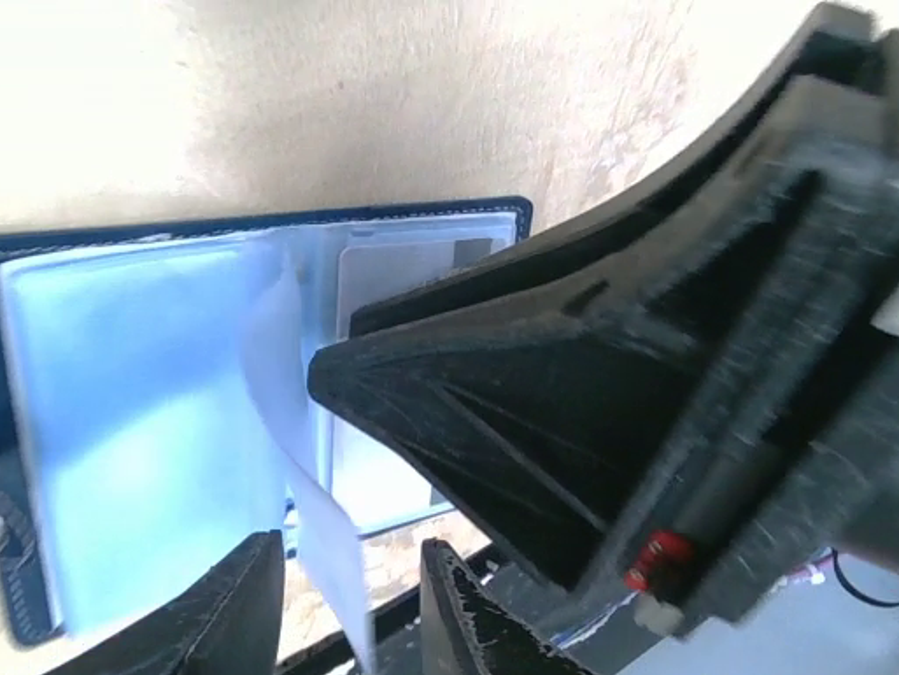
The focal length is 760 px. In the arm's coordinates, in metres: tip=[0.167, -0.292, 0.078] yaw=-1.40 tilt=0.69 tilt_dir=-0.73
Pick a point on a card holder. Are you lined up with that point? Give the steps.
Card holder: at (102, 463)
Going straight down, the gripper lands at: (228, 435)
Error right in the picture ~ -0.032 m
Error up in the picture ~ 0.001 m
Picture right, in the arm's axes = (cos(yaw), sin(yaw)) = (cos(-1.40), sin(-1.40)) = (0.170, -0.985)
Picture up, in the arm's axes = (-sin(yaw), cos(yaw)) = (0.985, 0.170)
Move = error right * picture right + error up * picture up = -0.032 * (0.170, -0.985) + 0.001 * (0.985, 0.170) = (-0.004, 0.032) m
Goal = tip + move = (0.167, -0.292) + (-0.004, 0.032) = (0.163, -0.260) m
Distance to move = sqrt((-0.004)**2 + 0.032**2) = 0.032 m
Lined up (within 0.02 m)? 0.032 >= 0.02, so no
